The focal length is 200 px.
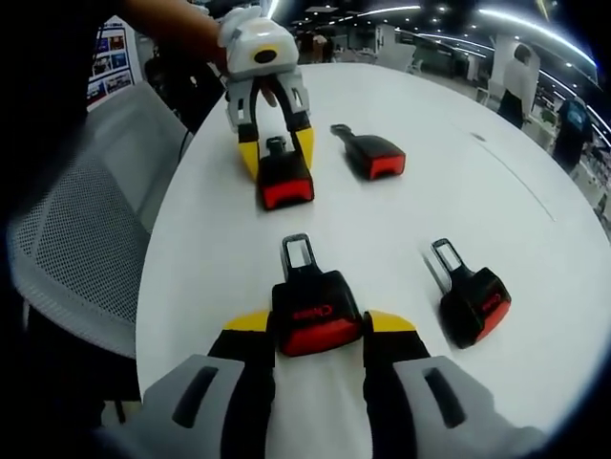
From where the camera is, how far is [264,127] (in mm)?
367

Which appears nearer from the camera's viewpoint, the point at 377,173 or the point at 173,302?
the point at 173,302

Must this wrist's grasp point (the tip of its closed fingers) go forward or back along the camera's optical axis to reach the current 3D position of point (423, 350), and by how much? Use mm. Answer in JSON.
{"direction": "back", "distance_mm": 62}

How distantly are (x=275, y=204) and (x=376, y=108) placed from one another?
1.324ft

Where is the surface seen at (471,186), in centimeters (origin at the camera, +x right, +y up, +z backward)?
(22.9, 5.7, -22.0)

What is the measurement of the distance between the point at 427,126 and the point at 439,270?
1.191ft

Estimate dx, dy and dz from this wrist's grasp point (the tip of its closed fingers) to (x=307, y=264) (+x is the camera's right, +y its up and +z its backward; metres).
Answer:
(-0.007, 0.034, -0.024)

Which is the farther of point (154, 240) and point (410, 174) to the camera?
point (410, 174)

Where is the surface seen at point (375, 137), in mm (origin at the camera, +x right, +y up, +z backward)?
(85, 119, -241)

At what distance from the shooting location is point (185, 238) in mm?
191

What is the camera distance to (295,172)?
19.3cm

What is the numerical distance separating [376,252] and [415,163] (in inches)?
6.83

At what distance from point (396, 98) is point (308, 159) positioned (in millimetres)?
509

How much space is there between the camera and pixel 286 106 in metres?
0.206

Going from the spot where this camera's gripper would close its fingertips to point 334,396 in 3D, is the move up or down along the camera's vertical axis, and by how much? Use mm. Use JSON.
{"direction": "down", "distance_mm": 48}

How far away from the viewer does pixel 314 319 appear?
10.4cm

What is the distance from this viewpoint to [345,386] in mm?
100

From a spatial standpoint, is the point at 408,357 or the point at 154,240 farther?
the point at 154,240

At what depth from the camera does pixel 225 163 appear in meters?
0.284

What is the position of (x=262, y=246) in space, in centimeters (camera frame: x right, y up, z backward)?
(-4.5, -1.8, -17.9)

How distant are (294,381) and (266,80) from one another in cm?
29.8

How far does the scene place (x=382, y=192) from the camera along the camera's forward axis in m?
0.216

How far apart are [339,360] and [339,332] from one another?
0.110 ft

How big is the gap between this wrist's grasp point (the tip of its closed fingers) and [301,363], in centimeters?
3.4

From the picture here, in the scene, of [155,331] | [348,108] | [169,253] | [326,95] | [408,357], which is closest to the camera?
[408,357]

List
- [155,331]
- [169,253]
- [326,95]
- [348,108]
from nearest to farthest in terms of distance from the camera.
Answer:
[155,331]
[169,253]
[348,108]
[326,95]

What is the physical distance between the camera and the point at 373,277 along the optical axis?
152mm
